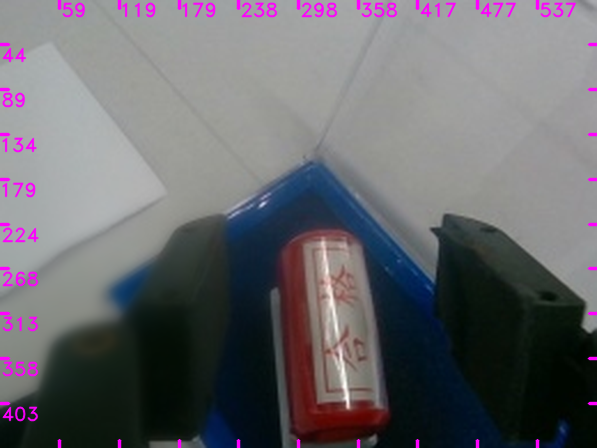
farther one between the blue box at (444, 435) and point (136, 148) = point (136, 148)
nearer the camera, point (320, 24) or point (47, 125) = point (47, 125)
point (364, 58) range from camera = 223 millimeters
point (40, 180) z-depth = 189 millimeters
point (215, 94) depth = 211 millimeters
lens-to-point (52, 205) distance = 184 millimeters
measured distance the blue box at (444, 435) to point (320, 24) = 181 millimeters
